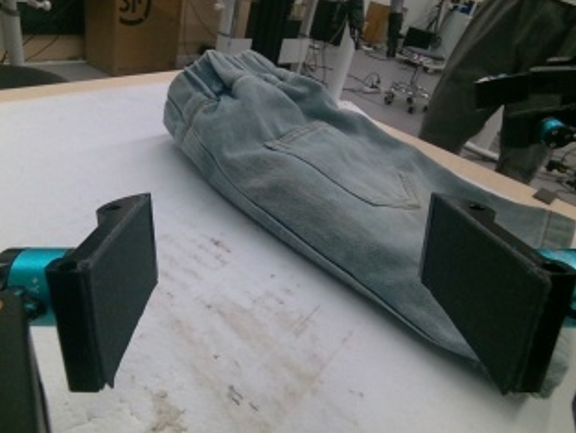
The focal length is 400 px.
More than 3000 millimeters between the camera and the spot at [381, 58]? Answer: yes
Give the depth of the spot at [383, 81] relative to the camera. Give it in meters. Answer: 3.497 meters
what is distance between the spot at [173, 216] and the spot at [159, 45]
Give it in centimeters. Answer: 260.7 centimeters
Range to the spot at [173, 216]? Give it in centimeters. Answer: 27.0 centimeters
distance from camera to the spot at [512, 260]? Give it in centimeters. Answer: 8.0 centimeters
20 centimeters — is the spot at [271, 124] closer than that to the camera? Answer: no
